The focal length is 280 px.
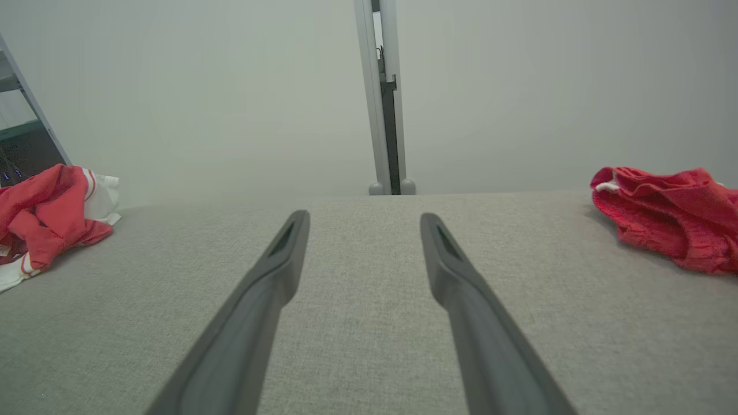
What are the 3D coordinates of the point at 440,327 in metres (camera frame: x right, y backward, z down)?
(0.052, -0.202, 0.074)

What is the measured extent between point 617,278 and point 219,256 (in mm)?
390

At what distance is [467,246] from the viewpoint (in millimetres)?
277

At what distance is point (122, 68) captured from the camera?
2.298ft

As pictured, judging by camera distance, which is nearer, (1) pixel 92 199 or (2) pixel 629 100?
(1) pixel 92 199

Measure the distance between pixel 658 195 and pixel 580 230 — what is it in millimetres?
68

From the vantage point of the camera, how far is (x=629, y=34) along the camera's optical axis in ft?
1.659

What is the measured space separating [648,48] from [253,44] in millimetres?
823

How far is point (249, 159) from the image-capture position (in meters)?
0.777

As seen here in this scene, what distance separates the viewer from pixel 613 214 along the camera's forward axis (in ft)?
0.890

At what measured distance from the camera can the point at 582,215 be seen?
30.7cm

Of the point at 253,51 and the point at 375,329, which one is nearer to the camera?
the point at 375,329

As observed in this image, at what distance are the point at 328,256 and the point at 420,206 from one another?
0.501 feet

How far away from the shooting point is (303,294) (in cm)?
24.8

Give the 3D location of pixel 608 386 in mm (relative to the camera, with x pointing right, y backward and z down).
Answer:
(140, -154, 94)

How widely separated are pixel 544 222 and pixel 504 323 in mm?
287

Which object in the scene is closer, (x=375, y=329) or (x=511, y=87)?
(x=375, y=329)

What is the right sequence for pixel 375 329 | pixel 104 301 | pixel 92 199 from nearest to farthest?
1. pixel 375 329
2. pixel 104 301
3. pixel 92 199

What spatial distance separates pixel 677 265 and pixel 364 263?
0.270 metres

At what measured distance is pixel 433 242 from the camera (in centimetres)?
9.0

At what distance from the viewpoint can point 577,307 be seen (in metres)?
0.200

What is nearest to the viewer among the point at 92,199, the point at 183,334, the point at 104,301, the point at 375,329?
the point at 375,329

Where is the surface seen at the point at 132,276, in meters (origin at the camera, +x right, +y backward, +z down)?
(-0.267, -0.308, 0.058)
